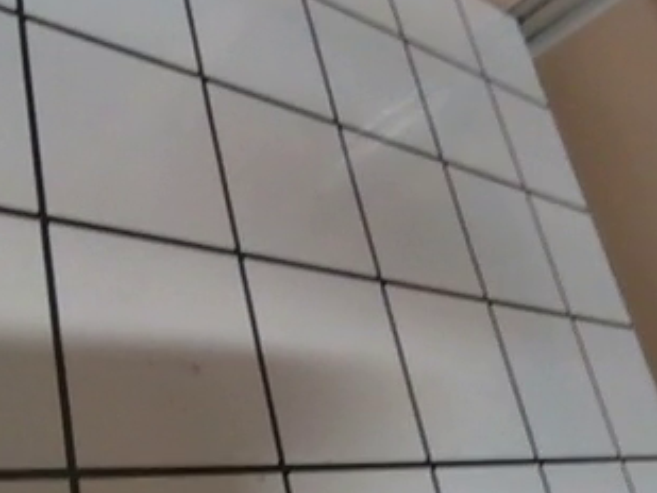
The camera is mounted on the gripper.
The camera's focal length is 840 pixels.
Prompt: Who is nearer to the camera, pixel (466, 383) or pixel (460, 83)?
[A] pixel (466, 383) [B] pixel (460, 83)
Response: A

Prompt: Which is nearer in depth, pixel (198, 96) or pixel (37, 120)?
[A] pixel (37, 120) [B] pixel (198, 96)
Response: A

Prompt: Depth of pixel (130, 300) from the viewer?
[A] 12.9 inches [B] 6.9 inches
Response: A

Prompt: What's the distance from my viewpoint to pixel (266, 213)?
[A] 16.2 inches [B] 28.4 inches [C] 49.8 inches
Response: A

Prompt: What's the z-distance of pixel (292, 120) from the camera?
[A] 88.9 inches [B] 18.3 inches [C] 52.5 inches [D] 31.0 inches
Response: B

